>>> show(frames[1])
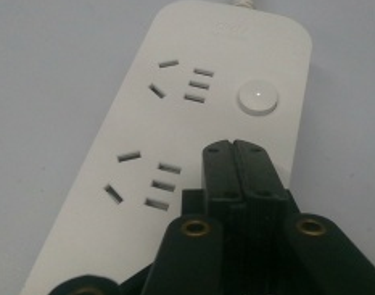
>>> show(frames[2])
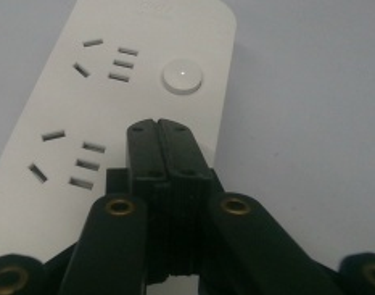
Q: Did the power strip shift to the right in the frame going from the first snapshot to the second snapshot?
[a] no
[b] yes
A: a
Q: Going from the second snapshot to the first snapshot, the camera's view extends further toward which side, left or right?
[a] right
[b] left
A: b
